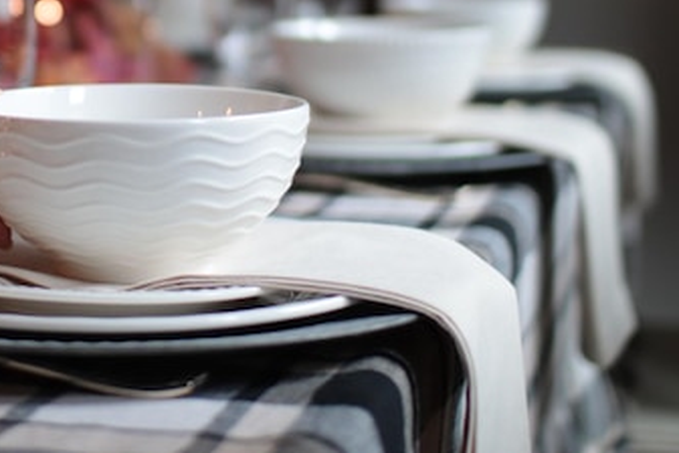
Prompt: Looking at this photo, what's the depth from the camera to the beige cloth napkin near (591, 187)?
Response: around 142.2cm

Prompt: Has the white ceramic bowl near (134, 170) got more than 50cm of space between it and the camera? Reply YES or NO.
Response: YES

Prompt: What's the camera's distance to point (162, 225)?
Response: around 97.6cm

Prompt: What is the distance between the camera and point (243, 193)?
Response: around 98.8cm

